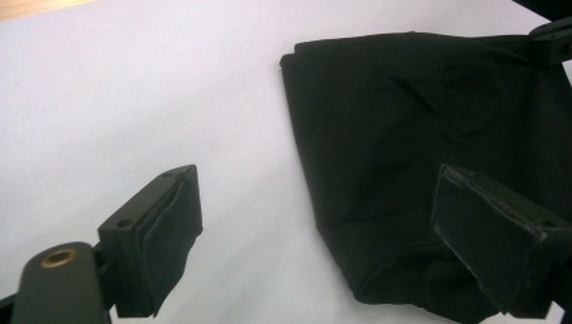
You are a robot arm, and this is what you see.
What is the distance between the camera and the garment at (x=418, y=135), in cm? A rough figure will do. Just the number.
22
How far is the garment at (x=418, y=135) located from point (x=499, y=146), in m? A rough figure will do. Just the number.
0.07
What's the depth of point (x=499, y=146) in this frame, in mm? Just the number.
234
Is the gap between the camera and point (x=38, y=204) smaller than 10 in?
Yes.
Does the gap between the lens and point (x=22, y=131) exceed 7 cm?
Yes.
